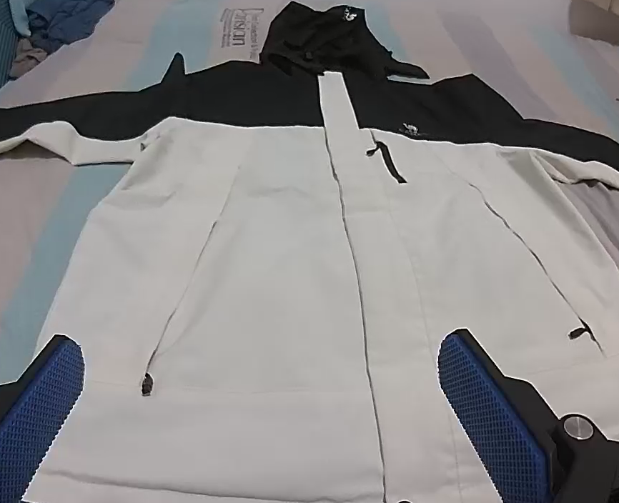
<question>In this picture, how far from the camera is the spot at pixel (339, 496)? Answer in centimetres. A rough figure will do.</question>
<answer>Its depth is about 26 centimetres.</answer>
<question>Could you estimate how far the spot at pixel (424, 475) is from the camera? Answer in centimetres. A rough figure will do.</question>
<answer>The spot at pixel (424, 475) sits about 28 centimetres away.</answer>
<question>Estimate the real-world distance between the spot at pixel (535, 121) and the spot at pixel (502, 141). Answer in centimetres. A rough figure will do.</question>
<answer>16 centimetres</answer>
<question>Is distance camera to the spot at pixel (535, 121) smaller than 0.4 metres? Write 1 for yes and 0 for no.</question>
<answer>0</answer>
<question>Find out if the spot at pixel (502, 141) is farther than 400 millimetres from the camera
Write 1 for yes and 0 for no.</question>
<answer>1</answer>
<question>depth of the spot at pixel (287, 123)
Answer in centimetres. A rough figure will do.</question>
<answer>The depth is 62 centimetres.</answer>
